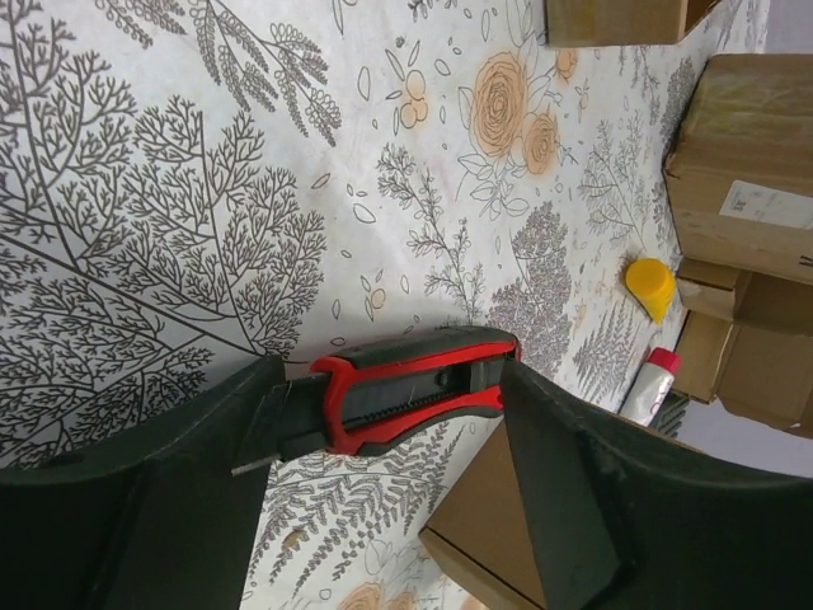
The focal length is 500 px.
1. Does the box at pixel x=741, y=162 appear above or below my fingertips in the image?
Above
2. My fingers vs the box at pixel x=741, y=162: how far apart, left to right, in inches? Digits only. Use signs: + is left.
-9.1
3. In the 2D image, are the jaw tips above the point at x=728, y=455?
Yes
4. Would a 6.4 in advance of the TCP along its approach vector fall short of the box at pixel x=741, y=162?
Yes
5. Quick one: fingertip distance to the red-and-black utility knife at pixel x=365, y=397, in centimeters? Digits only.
1.5
